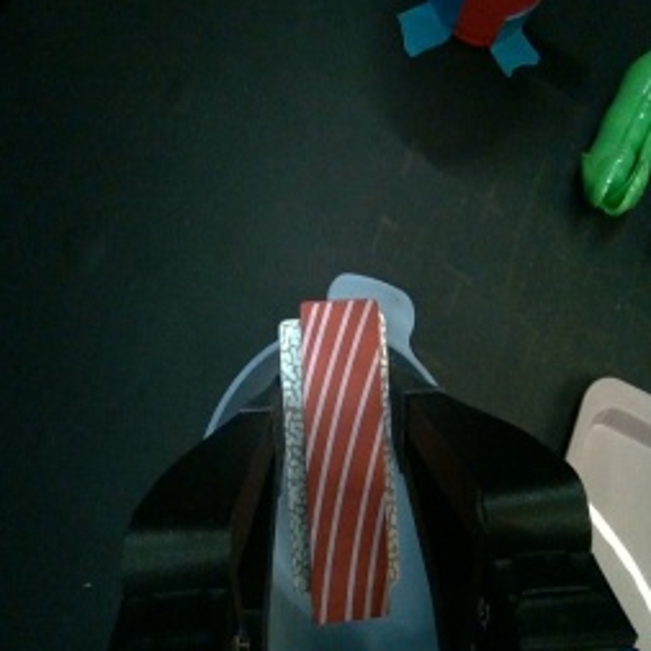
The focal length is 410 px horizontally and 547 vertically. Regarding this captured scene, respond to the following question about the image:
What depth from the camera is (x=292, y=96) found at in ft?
0.778

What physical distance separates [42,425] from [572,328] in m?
0.291

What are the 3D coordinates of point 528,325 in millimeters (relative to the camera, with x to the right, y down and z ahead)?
(114, 0, 224)

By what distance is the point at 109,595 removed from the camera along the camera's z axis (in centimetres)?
20.3

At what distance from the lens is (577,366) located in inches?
8.70

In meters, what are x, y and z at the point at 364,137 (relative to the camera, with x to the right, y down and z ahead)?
(0.022, -0.082, 0.235)

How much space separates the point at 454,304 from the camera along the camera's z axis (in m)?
0.225

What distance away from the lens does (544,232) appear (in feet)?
0.755

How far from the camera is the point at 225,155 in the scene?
0.761 ft

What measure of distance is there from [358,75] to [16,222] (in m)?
0.205

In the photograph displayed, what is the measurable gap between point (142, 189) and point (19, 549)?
0.509 ft

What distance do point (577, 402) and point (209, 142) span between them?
0.767 feet

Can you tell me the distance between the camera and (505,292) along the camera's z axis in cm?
22.6

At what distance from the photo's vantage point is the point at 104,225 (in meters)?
0.226
